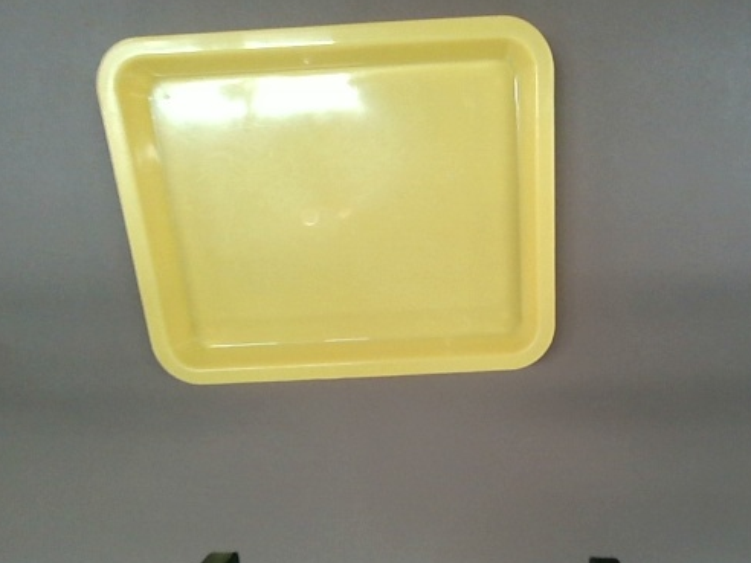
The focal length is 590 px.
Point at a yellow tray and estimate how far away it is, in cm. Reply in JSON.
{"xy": [539, 182], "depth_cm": 44.9}
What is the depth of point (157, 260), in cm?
47.3
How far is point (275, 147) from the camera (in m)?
0.465
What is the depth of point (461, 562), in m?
0.576
